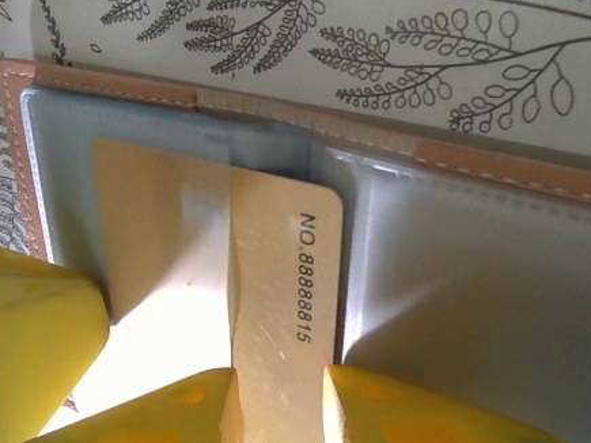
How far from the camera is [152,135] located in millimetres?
95

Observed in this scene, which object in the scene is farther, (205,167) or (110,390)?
(110,390)

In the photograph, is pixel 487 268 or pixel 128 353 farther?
pixel 128 353

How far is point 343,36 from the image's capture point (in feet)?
0.265

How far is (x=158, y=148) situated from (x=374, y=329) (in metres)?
0.049

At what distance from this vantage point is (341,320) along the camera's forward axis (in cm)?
9.2

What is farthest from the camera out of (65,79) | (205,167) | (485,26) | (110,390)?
(110,390)

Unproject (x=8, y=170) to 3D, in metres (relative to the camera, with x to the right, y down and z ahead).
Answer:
(-0.080, -0.014, 0.144)

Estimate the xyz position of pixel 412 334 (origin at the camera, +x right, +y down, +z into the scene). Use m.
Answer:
(0.018, 0.018, 0.086)

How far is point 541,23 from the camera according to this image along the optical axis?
0.067m

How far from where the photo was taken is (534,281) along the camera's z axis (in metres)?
0.074

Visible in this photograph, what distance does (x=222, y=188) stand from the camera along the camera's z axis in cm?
9.0

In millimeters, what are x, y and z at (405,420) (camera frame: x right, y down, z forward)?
(15, 27, 73)

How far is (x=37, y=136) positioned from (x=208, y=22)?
51 millimetres

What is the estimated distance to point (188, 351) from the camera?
112 millimetres

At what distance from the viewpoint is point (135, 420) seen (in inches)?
2.85

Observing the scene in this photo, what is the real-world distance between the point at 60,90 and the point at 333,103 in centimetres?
6.2

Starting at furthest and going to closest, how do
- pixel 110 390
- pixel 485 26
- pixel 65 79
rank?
pixel 110 390 > pixel 65 79 > pixel 485 26

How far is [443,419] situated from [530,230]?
2.8cm

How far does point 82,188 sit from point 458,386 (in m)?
0.083

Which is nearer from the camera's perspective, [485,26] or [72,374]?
[485,26]

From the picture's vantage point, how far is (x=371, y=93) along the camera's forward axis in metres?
0.082
